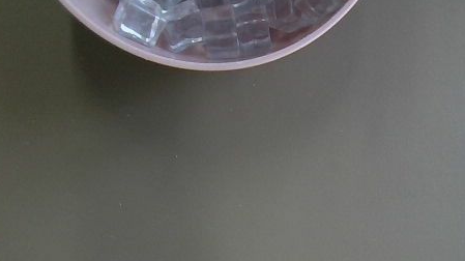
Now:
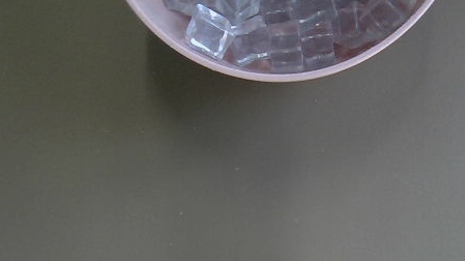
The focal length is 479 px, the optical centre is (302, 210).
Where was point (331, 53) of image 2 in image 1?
[267, 37]
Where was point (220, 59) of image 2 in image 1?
[152, 45]
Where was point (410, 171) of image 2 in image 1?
[350, 153]
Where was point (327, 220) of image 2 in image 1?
[271, 204]
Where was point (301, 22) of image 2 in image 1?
[235, 6]
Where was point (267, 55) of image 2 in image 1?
[202, 40]
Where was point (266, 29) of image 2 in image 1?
[199, 14]
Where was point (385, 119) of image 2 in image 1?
[324, 102]
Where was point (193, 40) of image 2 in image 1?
[123, 26]
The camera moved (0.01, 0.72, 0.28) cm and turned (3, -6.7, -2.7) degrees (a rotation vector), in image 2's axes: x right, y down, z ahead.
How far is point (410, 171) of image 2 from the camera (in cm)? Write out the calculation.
Match in image 1: (350, 153)
Lens distortion: small
Corrected for the turn = (350, 153) rotated by (-3, 6.7, 2.7) degrees = (409, 181)
Shift in y = 181 - 171 = 10 px
Pixels from centre = 181 - 210 = -29 px
Depth = (focal length × move down - pixels from centre × move ahead) / shift = (479 × 0.72 - (-29) × 0.28) / 10 = (344.88 - (-8.12)) / 10 = 353 / 10 = 35.3 cm
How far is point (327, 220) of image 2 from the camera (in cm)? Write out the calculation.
Match in image 1: (271, 204)
Lens distortion: small
Corrected for the turn = (271, 204) rotated by (-3, 6.7, 2.7) degrees = (327, 229)
Shift in y = 229 - 220 = 9 px, too small to triangulate
Estimated depth ≈ 35.2 cm
